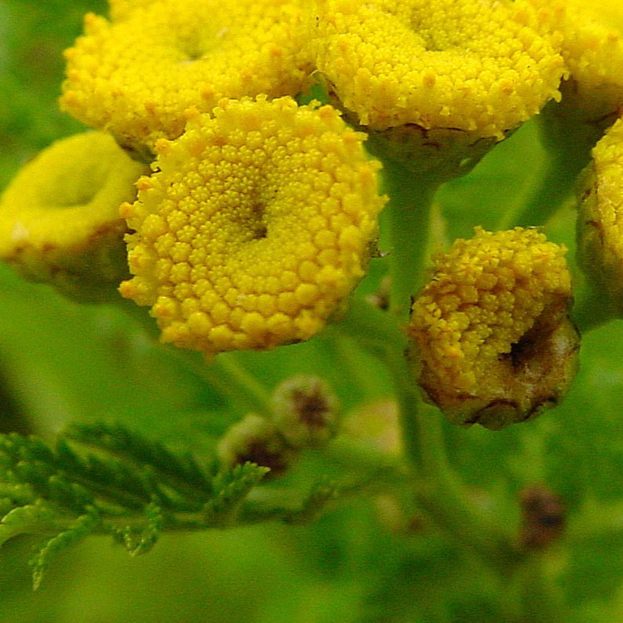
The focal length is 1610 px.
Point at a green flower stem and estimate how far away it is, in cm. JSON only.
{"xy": [404, 293], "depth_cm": 6.6}
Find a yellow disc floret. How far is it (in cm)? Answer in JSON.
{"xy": [254, 226], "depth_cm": 6.0}
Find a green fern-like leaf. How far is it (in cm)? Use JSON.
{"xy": [83, 491], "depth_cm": 5.8}
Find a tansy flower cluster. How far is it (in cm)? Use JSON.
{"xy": [371, 130], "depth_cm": 6.2}
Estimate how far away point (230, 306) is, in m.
0.058
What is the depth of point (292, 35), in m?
0.064
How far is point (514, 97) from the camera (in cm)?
6.1
